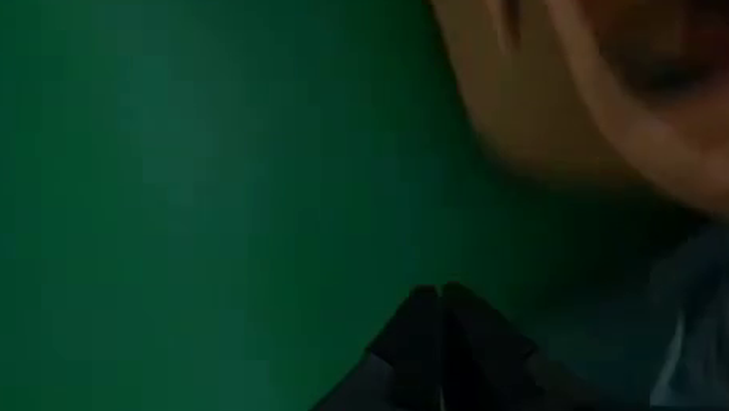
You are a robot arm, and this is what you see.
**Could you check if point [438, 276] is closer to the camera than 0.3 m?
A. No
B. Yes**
B

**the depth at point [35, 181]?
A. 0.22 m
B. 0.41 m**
A

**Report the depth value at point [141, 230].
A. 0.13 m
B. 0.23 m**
B

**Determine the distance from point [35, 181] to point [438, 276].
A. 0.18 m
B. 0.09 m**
A

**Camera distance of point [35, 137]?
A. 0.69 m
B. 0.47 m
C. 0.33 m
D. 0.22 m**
D

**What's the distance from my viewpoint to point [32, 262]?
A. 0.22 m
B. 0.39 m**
A

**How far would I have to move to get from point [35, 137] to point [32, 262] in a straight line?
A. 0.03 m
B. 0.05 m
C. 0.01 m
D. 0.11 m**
B

